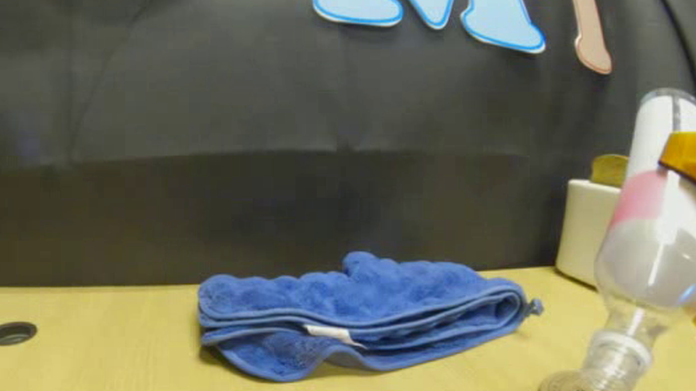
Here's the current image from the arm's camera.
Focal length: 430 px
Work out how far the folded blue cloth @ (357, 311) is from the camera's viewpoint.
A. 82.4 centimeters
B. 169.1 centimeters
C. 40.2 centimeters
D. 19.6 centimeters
C
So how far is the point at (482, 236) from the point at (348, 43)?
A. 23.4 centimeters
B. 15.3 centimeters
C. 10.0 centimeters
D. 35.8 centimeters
D
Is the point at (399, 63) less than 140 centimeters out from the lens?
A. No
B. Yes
B
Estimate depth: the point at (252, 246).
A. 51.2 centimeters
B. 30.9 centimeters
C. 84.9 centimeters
A
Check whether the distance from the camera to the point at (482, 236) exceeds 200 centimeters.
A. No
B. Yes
A
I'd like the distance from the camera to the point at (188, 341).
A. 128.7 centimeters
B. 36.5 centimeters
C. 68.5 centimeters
B
